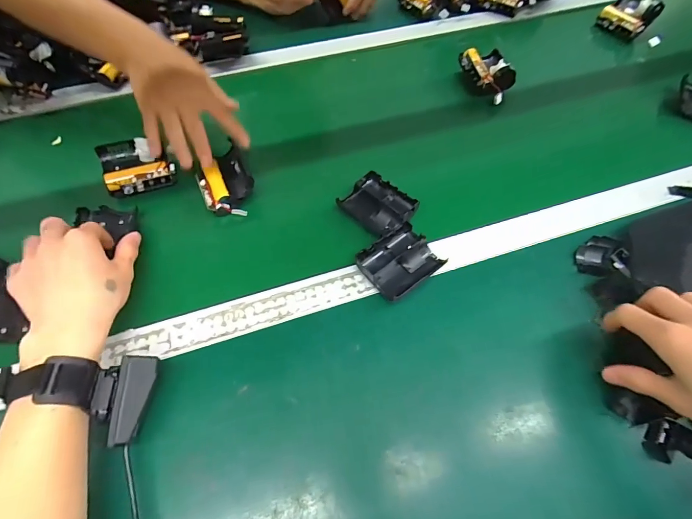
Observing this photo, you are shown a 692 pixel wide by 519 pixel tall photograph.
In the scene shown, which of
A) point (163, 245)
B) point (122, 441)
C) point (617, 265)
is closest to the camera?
point (122, 441)

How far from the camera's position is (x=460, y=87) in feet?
1.934

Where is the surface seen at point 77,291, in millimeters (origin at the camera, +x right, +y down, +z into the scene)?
(-227, 27, 315)

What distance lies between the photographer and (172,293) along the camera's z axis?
0.471 meters

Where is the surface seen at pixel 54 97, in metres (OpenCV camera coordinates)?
(-0.432, -0.240, 0.552)

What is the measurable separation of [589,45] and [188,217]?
2.624 ft

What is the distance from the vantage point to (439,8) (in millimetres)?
681

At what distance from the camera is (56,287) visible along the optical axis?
1.029 ft

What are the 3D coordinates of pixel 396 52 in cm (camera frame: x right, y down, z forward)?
(8.9, -36.4, 65.4)

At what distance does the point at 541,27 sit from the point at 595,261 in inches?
23.62

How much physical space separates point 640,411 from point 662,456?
39 mm

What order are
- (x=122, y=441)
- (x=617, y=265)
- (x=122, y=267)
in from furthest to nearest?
1. (x=617, y=265)
2. (x=122, y=267)
3. (x=122, y=441)

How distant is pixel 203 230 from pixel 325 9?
481 mm

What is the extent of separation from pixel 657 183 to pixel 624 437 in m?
0.338

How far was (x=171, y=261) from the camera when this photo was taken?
47.4cm

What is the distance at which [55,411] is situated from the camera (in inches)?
10.37

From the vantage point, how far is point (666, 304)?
306mm

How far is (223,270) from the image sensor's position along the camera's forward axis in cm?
50.9

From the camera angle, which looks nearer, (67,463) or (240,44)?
(67,463)

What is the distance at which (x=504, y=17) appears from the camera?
68.4cm

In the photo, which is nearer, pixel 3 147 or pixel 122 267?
pixel 122 267

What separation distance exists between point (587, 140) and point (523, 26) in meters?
0.319
